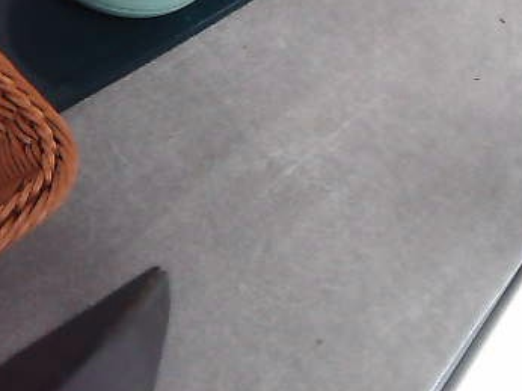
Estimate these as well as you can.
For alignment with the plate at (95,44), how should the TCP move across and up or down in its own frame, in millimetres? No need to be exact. left 155, then down 28
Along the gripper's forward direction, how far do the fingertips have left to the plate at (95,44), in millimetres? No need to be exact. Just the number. 284
